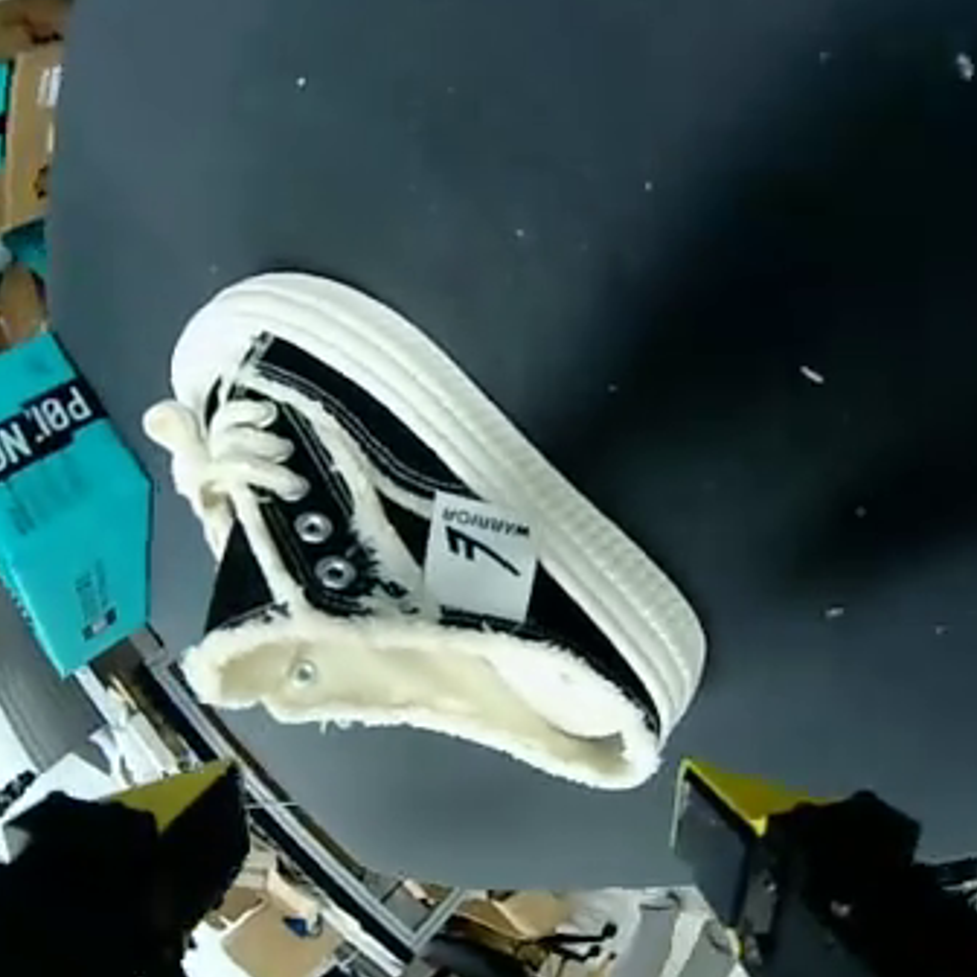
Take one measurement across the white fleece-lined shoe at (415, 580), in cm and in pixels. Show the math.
Actual span: about 14.3 cm
Edges: (385, 724), (459, 371)
Apparent span = sqrt((459 - 385)^2 + (724 - 371)^2) = 361 px
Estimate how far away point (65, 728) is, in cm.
246.6
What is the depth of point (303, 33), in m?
0.17
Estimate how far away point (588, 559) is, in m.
0.20
